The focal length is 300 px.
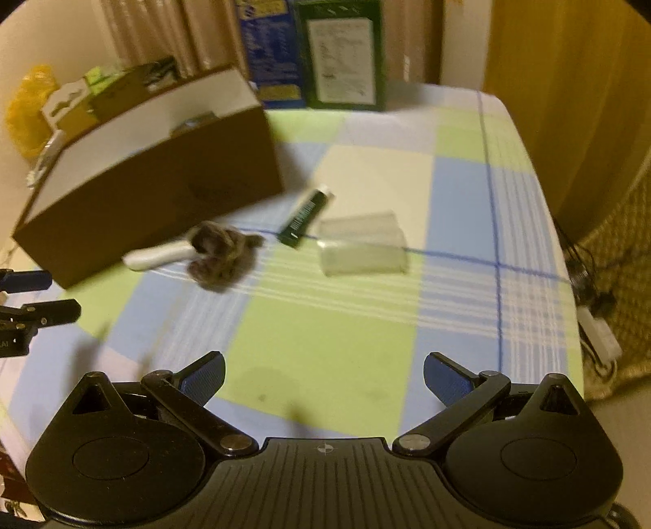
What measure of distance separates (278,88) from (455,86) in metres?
0.99

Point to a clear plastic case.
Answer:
(361, 243)

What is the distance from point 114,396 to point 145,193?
0.893ft

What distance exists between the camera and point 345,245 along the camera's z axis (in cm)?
27.6

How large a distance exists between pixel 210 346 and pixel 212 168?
0.18m

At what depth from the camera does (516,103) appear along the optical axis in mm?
467

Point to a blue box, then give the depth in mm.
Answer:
[270,53], 386 mm

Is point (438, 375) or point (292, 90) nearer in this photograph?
point (438, 375)

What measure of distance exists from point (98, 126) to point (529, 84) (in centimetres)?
81.3

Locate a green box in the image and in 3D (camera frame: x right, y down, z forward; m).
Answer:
(344, 56), at (0.029, -0.338, 0.367)

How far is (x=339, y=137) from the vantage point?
1.334ft

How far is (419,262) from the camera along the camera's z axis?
27.5 cm

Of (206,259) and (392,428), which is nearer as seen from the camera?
(392,428)

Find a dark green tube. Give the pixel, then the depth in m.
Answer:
[307,217], 0.307 m

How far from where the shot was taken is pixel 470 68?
34.69 inches

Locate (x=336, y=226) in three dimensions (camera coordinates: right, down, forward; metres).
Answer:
(0.010, -0.050, 0.280)

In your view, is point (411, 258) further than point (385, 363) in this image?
Yes

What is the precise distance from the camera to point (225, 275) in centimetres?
28.6

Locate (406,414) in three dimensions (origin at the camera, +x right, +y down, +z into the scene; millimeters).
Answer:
(59, 97, 202)

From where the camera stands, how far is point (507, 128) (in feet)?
1.31

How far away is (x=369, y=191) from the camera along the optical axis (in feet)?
1.09

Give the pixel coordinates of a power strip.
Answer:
(600, 333)
